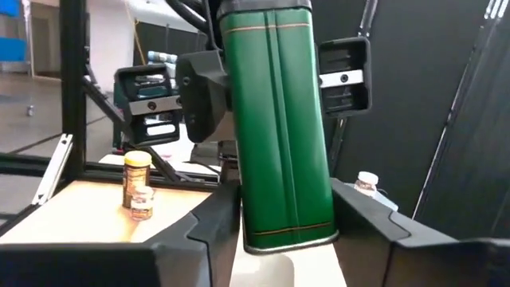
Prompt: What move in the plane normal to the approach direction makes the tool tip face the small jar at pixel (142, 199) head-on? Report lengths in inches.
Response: 8.8 in to the left / 8.1 in down

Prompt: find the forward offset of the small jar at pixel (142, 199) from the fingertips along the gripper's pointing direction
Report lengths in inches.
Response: 12.3 in

